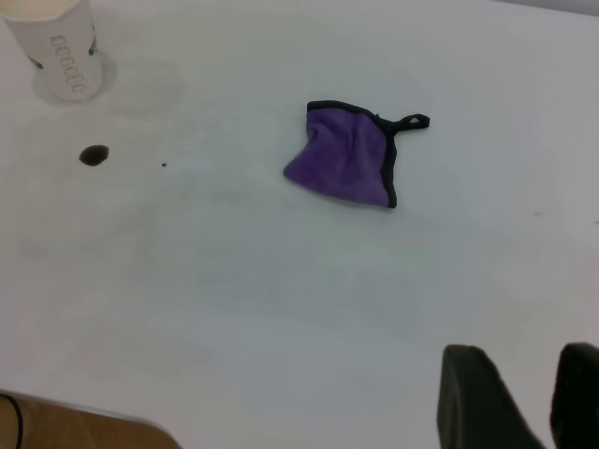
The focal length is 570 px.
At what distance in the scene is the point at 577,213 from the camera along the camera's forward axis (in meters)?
0.549

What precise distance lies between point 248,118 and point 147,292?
218 mm

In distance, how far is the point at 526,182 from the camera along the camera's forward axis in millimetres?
566

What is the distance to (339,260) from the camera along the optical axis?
20.45 inches

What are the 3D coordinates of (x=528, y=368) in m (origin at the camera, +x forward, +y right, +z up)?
(0.471, 0.192, -0.114)

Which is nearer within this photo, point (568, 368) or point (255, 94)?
point (568, 368)

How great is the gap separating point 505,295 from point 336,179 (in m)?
0.186

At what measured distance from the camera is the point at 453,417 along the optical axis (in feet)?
0.329

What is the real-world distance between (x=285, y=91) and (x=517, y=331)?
0.340m

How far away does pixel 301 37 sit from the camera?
2.196 feet

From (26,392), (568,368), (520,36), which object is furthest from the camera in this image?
(520,36)

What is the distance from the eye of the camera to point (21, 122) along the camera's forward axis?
1.965ft

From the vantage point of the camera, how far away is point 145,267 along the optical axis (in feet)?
1.686

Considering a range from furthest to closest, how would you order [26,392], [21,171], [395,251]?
[21,171], [395,251], [26,392]

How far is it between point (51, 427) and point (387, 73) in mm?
482

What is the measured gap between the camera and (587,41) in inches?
26.44

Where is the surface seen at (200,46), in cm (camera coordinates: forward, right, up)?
(66.0, -10.8, 21.1)

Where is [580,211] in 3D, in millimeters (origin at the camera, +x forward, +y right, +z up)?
(550, 274, 17)

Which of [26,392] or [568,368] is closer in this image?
[568,368]

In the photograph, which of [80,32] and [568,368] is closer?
[568,368]

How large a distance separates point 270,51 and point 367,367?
379mm

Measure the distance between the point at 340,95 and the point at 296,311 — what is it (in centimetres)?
25.9

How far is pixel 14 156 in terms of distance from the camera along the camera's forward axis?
0.576 metres
